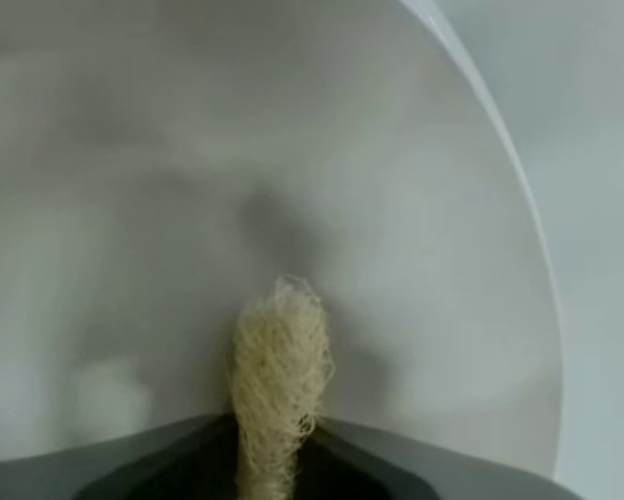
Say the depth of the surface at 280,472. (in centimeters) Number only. 8.6
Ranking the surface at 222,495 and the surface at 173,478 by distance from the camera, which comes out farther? surface at 222,495
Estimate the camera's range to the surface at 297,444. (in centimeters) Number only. 9.0
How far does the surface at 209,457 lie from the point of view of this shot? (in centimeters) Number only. 7.3
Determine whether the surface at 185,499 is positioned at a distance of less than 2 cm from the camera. no
